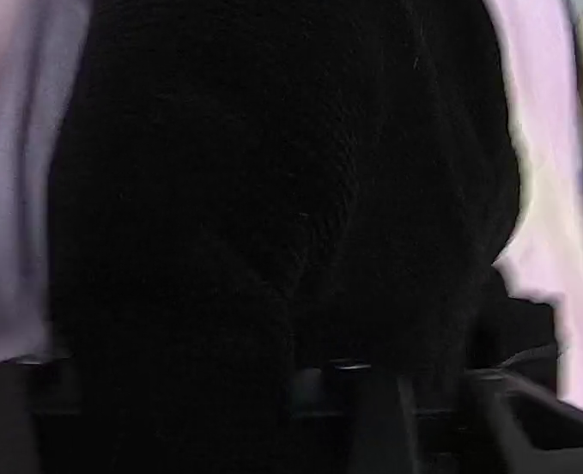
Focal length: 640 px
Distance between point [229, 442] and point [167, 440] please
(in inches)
0.4 in
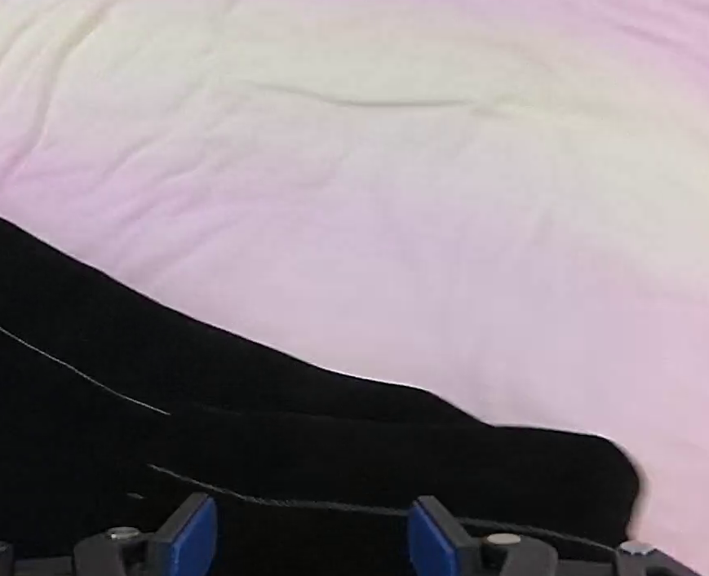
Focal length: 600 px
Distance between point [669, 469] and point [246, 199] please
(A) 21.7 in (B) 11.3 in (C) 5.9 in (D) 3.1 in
B
